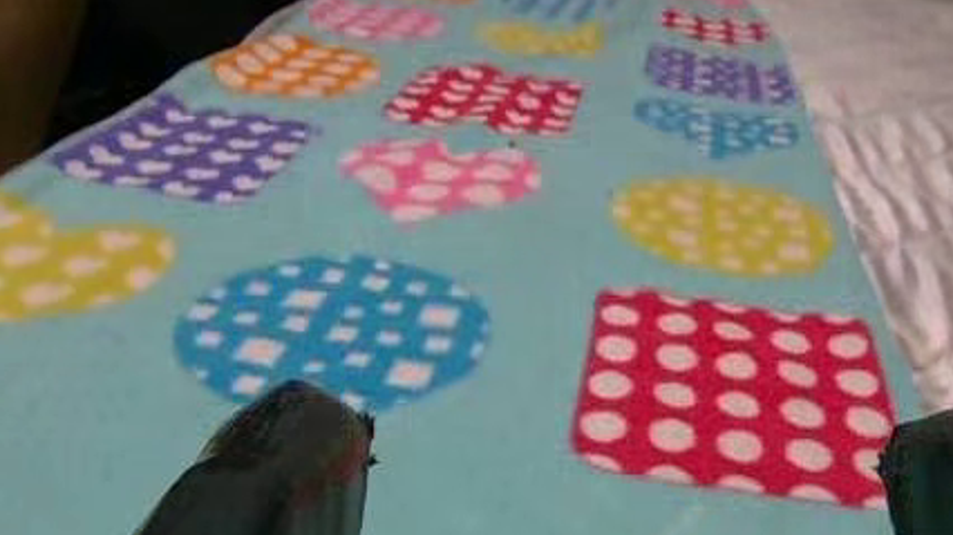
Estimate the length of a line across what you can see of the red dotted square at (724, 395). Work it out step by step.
Real span ≈ 13.7 cm
Endpoints: (584, 376), (894, 418)
Apparent span = sqrt((894 - 584)^2 + (418 - 376)^2) = 313 px
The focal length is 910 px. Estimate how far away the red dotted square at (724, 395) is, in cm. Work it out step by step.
Depth = focal length * real span / apparent span = 910 * 13.7 / 313 = 39.8 cm
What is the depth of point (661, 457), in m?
0.360
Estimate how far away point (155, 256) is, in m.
0.444
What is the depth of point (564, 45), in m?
0.824
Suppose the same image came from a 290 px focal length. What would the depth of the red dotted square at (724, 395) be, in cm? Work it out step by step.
Depth = focal length * real span / apparent span = 290 * 13.7 / 313 = 12.7 cm
